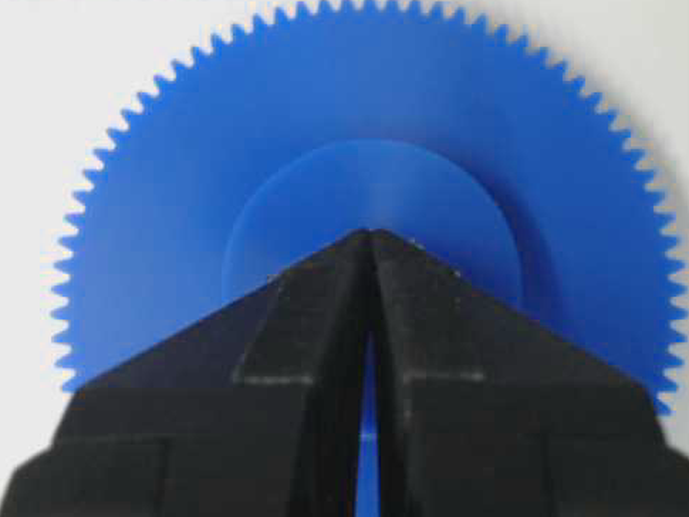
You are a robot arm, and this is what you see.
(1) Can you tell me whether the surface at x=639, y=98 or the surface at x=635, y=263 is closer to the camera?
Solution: The surface at x=635, y=263
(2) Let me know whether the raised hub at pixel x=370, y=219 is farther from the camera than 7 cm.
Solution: Yep
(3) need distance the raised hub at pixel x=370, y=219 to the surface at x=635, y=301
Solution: 5.1 cm
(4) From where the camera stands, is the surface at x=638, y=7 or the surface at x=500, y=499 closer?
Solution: The surface at x=500, y=499
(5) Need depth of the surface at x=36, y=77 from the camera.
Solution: 20.8 cm
